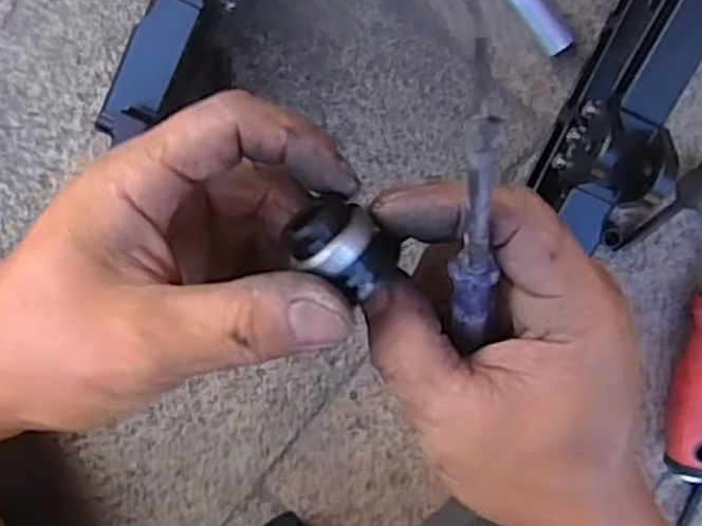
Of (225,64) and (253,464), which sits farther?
(253,464)

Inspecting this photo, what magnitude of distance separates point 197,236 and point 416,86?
24.9 cm

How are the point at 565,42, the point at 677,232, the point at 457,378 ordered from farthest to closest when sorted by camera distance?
1. the point at 677,232
2. the point at 565,42
3. the point at 457,378

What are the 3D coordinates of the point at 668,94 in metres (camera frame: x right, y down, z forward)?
(0.158, -0.085, 0.391)

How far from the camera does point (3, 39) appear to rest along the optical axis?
448 millimetres

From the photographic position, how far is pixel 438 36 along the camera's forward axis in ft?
1.511

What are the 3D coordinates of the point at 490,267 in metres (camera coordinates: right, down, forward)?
(0.040, 0.001, 0.232)

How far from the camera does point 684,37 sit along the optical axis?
38.1 centimetres

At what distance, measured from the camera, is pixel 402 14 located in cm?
45.5

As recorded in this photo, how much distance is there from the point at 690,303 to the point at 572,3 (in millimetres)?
198

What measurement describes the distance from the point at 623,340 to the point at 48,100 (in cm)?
36.7

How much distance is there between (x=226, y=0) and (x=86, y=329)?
8.80 inches

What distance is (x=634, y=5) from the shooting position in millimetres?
426

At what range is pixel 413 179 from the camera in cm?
47.9

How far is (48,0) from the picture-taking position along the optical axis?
444mm

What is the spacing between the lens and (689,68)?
0.387 m

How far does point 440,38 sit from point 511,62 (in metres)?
0.045

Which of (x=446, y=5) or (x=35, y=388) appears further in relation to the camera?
(x=446, y=5)

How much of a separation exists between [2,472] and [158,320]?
0.343 m

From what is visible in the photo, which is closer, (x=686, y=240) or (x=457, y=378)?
(x=457, y=378)

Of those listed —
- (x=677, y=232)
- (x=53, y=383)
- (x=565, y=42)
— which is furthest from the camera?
(x=677, y=232)

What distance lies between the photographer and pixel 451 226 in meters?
0.227

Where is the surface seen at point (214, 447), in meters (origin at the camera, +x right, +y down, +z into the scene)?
(-0.089, 0.117, 0.515)
